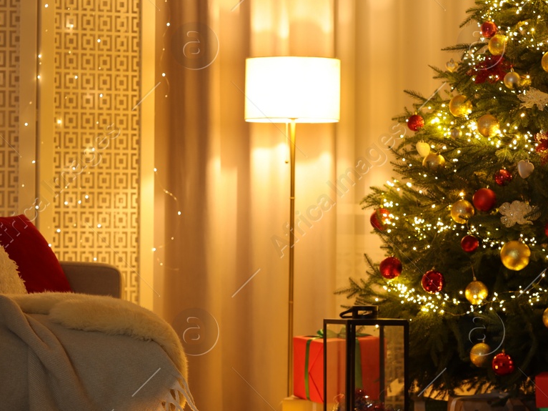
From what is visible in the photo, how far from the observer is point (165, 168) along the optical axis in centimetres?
479

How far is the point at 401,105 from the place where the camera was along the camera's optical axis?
16.0 ft

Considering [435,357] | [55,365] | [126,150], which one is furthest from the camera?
[126,150]

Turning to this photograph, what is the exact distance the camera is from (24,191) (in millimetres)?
4406

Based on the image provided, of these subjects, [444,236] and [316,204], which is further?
[316,204]

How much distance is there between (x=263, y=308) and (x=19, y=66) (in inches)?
56.6

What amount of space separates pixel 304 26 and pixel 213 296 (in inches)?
49.3

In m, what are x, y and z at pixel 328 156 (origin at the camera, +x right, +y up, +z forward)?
(0.24, 0.22, 4.79)

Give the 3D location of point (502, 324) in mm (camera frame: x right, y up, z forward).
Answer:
(776, -406, 3651)

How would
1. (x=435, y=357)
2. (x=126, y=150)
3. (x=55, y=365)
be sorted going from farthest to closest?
(x=126, y=150)
(x=435, y=357)
(x=55, y=365)

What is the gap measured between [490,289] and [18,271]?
1611 mm

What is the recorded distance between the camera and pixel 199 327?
4747 mm

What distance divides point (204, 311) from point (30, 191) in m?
0.91

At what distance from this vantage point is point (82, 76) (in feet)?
14.7

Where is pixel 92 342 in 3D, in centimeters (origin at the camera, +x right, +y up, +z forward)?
(-47, -36, 288)

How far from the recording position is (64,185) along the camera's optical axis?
14.7ft

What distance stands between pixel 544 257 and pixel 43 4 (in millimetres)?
2223

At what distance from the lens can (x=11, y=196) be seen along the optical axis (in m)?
4.42

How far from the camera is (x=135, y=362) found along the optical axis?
286cm

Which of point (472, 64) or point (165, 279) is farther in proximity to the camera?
point (165, 279)

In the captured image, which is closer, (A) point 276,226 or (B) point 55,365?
(B) point 55,365

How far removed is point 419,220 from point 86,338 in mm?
1463

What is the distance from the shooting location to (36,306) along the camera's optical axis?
3.00m
